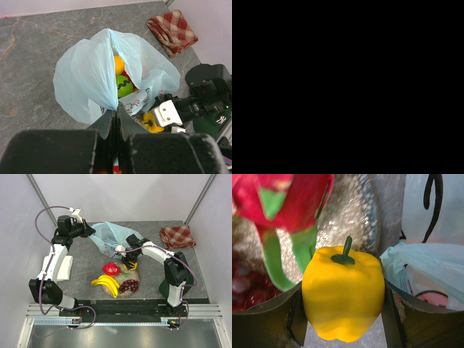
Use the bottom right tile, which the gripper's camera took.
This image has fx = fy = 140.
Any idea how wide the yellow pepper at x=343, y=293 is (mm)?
about 70 millimeters
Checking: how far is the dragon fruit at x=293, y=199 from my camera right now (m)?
about 0.098 meters
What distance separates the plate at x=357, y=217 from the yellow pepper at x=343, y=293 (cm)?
about 9.7 centimeters
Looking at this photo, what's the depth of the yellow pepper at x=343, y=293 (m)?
about 0.101 meters
